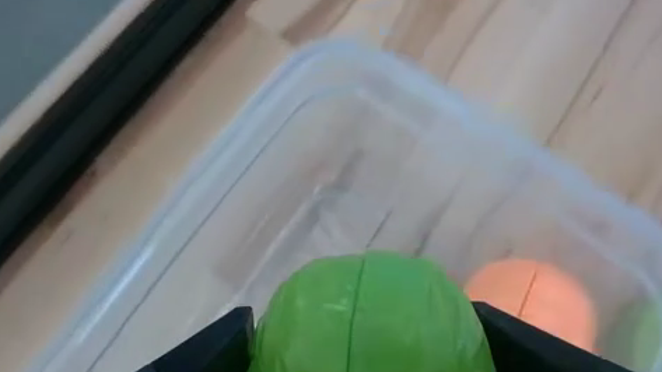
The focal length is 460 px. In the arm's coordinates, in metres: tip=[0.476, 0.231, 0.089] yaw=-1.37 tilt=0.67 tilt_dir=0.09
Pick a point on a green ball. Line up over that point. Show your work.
Green ball: at (364, 367)
Going straight down, the gripper lands at: (358, 325)
Error right in the picture ~ -0.005 m
Error up in the picture ~ -0.011 m
Picture right, in the arm's axes = (cos(yaw), sin(yaw)) = (cos(-1.37), sin(-1.37)) = (0.199, -0.980)
Picture up, in the arm's axes = (-sin(yaw), cos(yaw)) = (0.980, 0.199)
Move = error right * picture right + error up * picture up = -0.005 * (0.199, -0.980) + (-0.011) * (0.980, 0.199) = (-0.012, 0.003) m
Target = tip + move = (0.476, 0.231) + (-0.012, 0.003) = (0.464, 0.234) m
Length of the move = sqrt((-0.012)**2 + 0.003**2) = 0.012 m
Lined up to begin with (within 0.02 m)? 0.012 < 0.02, so yes
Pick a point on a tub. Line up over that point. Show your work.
Tub: at (214, 256)
Going straight down, the gripper lands at: (358, 325)
Error right in the picture ~ -0.048 m
Error up in the picture ~ 0.043 m
Picture right, in the arm's axes = (cos(yaw), sin(yaw)) = (cos(-1.37), sin(-1.37)) = (0.199, -0.980)
Picture up, in the arm's axes = (-sin(yaw), cos(yaw)) = (0.980, 0.199)
Move = error right * picture right + error up * picture up = -0.048 * (0.199, -0.980) + 0.043 * (0.980, 0.199) = (0.033, 0.056) m
Target = tip + move = (0.476, 0.231) + (0.033, 0.056) = (0.509, 0.287) m
Length of the move = sqrt(0.033**2 + 0.056**2) = 0.065 m
Lined up to begin with (within 0.02 m)? 0.065 >= 0.02, so no
